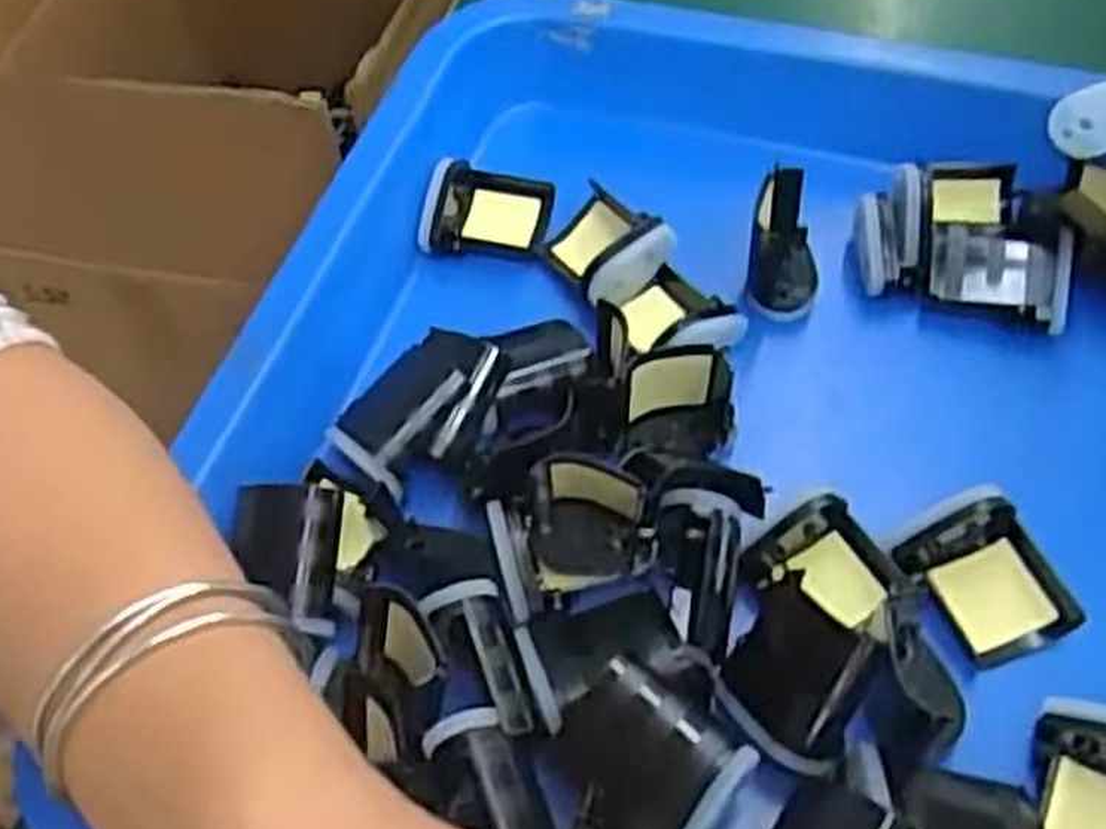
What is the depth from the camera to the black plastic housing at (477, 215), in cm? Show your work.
Edge pixels: (421, 209), (553, 209)
Actual span across the view: about 4.7 cm
Span in the image = 553 - 421 = 132 px
Focal length: about 1160 px
Depth = focal length * actual span / span in the image = 1160 * 4.7 / 132 = 41.3 cm
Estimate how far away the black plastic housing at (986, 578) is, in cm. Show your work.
Edge pixels: (937, 509), (1033, 652)
Actual span across the view: about 4.7 cm
Span in the image = sqrt((1033 - 937)^2 + (652 - 509)^2) = 172 px
Depth = focal length * actual span / span in the image = 1160 * 4.7 / 172 = 31.7 cm
